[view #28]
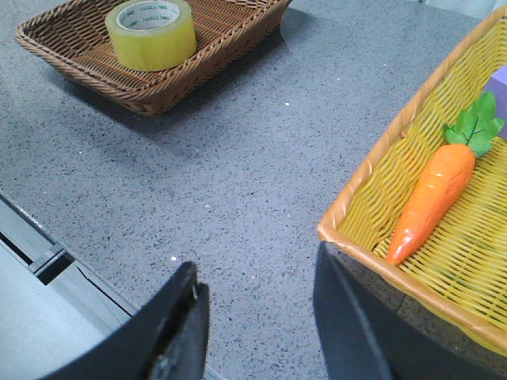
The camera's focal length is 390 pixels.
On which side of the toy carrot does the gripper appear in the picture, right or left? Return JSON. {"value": "left"}
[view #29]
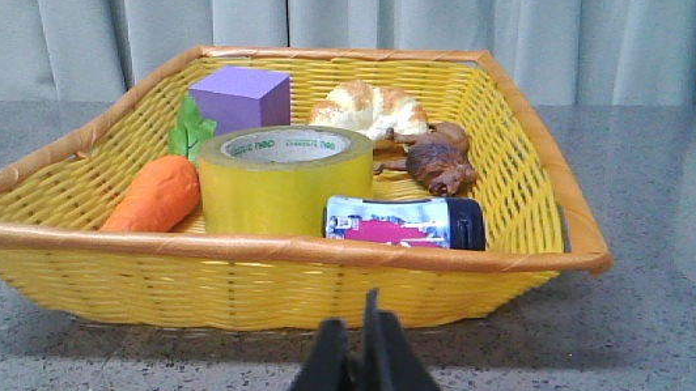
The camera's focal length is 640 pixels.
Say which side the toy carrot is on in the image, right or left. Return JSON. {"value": "left"}
